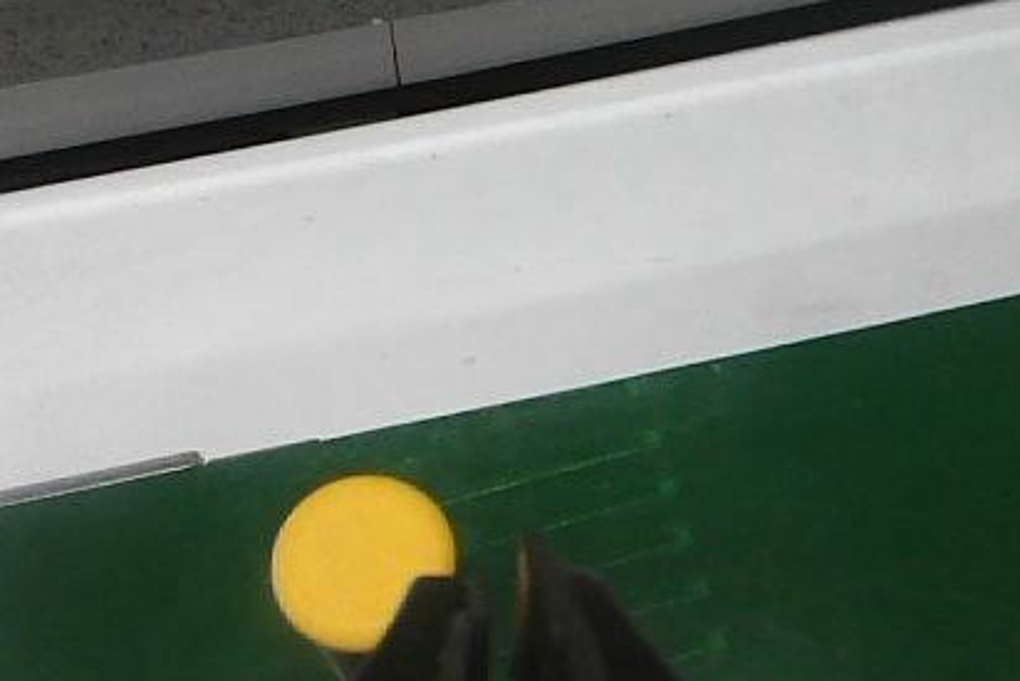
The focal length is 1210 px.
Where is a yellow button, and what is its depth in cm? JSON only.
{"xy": [350, 553], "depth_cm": 24.6}
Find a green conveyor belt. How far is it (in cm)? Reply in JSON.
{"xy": [845, 526], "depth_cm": 33.0}
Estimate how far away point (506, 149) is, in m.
0.480
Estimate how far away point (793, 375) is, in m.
0.351
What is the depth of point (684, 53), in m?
0.502
